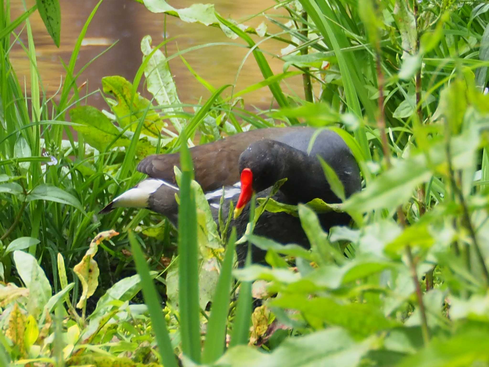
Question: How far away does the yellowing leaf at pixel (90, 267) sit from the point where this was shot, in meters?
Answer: 0.793 meters or so.

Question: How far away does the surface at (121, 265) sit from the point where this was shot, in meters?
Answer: 1.104 meters or so.

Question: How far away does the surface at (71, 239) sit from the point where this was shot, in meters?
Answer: 1.075 meters or so.

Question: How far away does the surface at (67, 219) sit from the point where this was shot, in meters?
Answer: 1.101 meters or so.

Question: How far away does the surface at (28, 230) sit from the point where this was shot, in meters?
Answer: 1.056 meters or so.

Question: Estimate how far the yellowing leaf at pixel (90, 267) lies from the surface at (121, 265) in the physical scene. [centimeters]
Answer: About 31.2 centimeters, straight-line.

